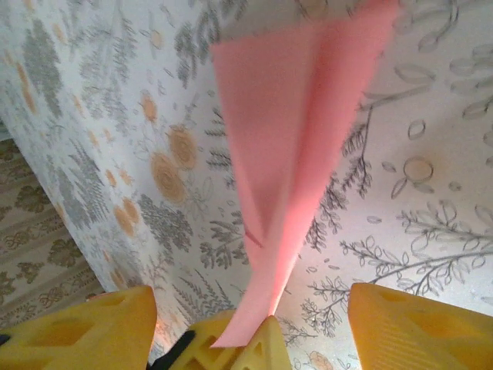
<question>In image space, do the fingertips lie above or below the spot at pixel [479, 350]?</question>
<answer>above</answer>
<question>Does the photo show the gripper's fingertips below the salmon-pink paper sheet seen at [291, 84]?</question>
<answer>yes</answer>
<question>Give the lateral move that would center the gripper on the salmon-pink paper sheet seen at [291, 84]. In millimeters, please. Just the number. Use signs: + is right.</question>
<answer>16</answer>
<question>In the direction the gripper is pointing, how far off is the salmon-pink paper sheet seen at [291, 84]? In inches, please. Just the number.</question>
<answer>2</answer>
